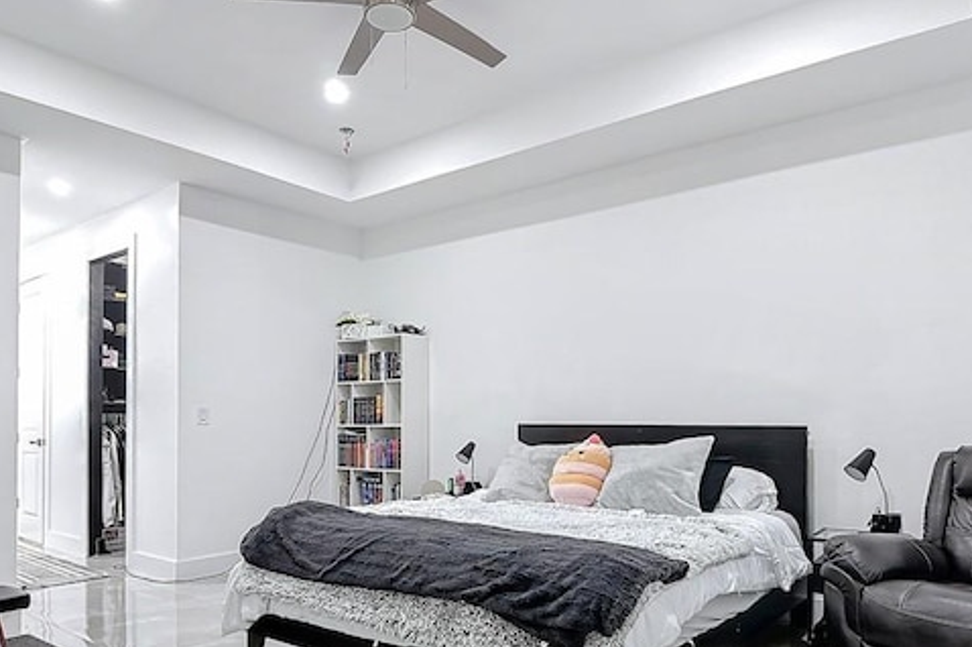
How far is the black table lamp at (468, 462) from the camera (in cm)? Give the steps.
Endpoints: (465, 443), (470, 493)
Actual span ~ 36.4 cm
Span in pixels = sqrt((470 - 465)**2 + (493 - 443)**2) = 50 px
Focal length ~ 750 px
Distance = focal length * actual span / span in pixels = 750 * 36.4 / 50 = 546.0 cm
